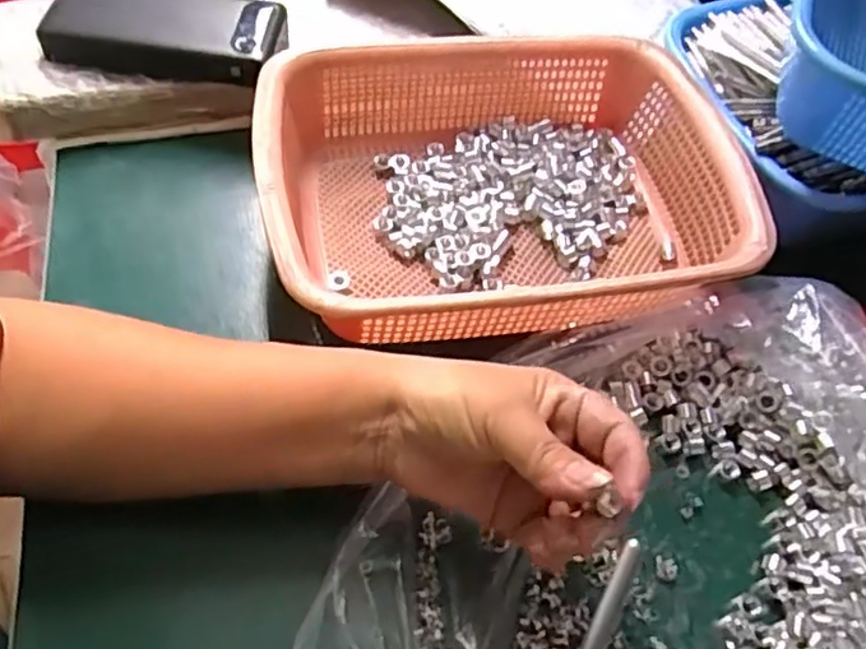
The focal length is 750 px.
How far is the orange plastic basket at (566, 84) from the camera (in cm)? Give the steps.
Endpoints: (259, 208), (753, 169)
Real size ≈ 31.4 cm
Size in pixels = √((753 − 259)² + (208 − 169)²) = 496 px
Distance from the camera = focal length × real size ÷ size in pixels = 750 × 31.4 ÷ 496 = 47.5 cm
